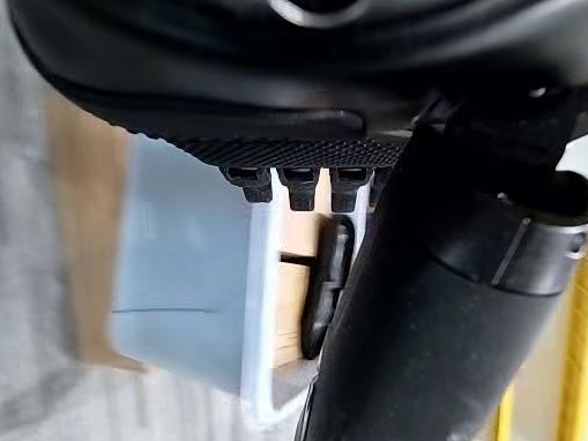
Let me know whether the spot at (42, 199) is farther from the camera than 1300 mm. True or false?
=> false
Work out how far the spot at (516, 158) is from the camera's viewpoint. Give it in millimeters. Digits only.
=> 58
Compute the depth of the spot at (312, 136) in camera coordinates. Give it in millimeters. Digits only.
=> 72
